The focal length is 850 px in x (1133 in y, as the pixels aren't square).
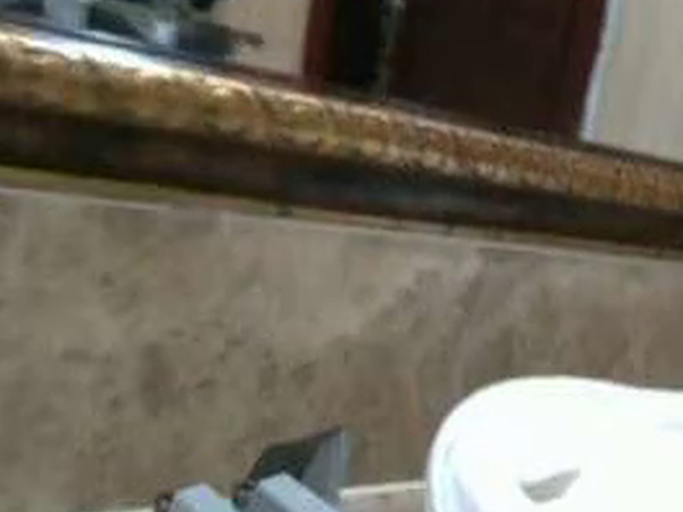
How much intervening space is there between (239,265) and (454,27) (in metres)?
0.91

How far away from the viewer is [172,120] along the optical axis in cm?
43.8

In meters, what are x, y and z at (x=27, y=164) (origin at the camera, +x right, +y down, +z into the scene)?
(-0.144, -0.033, 0.428)

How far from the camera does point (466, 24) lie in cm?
128.0

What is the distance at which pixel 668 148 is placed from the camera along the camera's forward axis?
882 millimetres

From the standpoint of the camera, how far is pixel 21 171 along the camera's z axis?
0.43 m

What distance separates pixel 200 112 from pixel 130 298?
0.08 metres

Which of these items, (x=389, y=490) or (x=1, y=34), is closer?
(x=1, y=34)

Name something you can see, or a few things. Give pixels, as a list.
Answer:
- towel (580,474)

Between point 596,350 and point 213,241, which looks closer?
point 213,241

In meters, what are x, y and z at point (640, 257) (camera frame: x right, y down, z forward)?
(0.212, 0.001, 0.581)

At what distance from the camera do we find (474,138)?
0.50 m

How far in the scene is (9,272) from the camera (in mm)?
424

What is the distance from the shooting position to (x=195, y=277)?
0.45 meters

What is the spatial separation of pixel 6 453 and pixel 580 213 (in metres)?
0.34

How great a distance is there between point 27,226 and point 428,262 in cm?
21.4

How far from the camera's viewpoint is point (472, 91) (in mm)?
1250

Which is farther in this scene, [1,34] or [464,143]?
[464,143]
